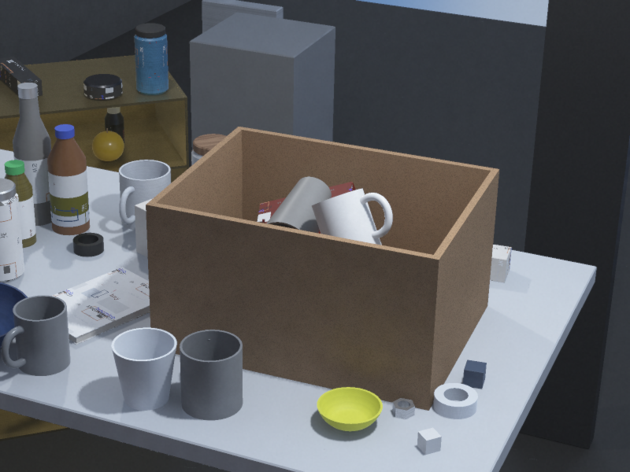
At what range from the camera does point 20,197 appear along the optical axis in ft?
6.964

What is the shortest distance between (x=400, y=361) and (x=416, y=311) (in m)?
0.080

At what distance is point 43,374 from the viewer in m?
1.826

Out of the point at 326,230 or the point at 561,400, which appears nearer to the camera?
the point at 326,230

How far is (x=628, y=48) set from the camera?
9.352 feet

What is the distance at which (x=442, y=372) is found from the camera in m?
1.805

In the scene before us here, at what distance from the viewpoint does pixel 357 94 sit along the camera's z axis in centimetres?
544.1

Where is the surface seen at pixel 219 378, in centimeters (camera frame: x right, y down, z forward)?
(-12.0, 17.9, 171.6)

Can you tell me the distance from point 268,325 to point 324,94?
2.879 meters

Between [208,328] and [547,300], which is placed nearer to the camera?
[208,328]

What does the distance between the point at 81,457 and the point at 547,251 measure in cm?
118.8

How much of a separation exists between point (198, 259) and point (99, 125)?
5.248ft

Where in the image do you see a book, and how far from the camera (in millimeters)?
(105, 304), 1981 millimeters

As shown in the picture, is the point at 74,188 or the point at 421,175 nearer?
the point at 421,175

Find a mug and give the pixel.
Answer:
(211, 379)

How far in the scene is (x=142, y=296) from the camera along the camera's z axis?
2.001m

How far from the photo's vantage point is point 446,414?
175.5 centimetres

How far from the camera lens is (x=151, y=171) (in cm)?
226.1

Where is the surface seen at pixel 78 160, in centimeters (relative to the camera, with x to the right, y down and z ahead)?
(-37.3, -11.8, 216.0)
